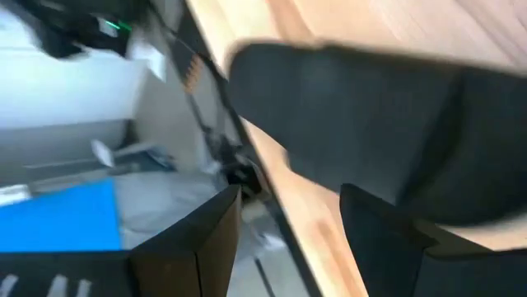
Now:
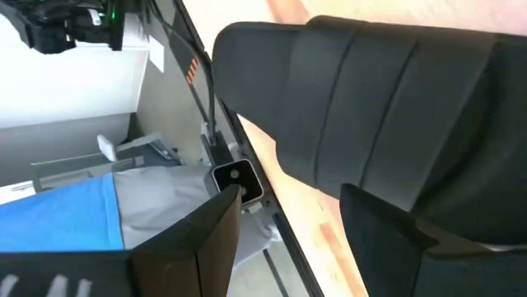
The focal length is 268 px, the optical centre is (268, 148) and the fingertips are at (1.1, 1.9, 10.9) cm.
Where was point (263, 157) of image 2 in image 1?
[265, 160]
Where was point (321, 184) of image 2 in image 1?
[321, 179]
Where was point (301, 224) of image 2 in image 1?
[301, 221]
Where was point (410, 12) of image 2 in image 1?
[392, 33]
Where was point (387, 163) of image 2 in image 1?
[375, 162]
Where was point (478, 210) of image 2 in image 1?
[450, 202]
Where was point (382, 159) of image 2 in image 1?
[371, 159]
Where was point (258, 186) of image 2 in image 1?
[258, 186]
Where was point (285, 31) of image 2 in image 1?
[296, 53]
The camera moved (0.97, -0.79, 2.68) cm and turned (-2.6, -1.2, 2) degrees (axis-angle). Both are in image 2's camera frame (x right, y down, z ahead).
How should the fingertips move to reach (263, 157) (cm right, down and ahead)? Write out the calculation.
Match in image 1: (265, 160)
Lens distortion: small
Without the rotation = (265, 160) rotated by (2.6, 1.2, -2) degrees = (271, 148)
Disparity in y = 148 - 157 = -9 px, too small to triangulate
Depth by eye ~ 27.2 cm
Right of the camera = (x - centre x) * depth / focal length = (263 - 268) * 27.2 / 268 = -0.5 cm
Down from the camera = (y - centre y) * depth / focal length = (157 - 148) * 27.2 / 268 = 0.9 cm
Offset = (right, down, depth) - fingertips = (-0.5, 0.9, 27.2) - (1.1, 1.9, 10.9) = (-1.6, -1.0, 16.3) cm
Would closing now pinch that exact spot? no
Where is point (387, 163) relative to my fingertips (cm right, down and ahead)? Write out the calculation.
Match in image 1: (375, 162)
Lens distortion: small
Without the rotation = (375, 162) rotated by (2.6, 1.2, -2) degrees = (382, 146)
Disparity in y = 146 - 163 = -17 px
Pixels from centre = 146 - 148 = -2 px
Depth = (focal length * move down - pixels from centre * move ahead) / disparity = (268 * (-0.79) - (-2) * 2.68) / (-17) = (-211.72 - (-5.36)) / (-17) = -206.36 / (-17) = 12.1 cm
Right of the camera = (x - centre x) * depth / focal length = (387 - 268) * 12.1 / 268 = 5.4 cm
Down from the camera = (y - centre y) * depth / focal length = (163 - 148) * 12.1 / 268 = 0.7 cm
Offset = (right, down, depth) - fingertips = (5.4, 0.7, 12.1) - (1.1, 1.9, 10.9) = (4.3, -1.2, 1.2) cm
Would closing now pinch that exact spot? no
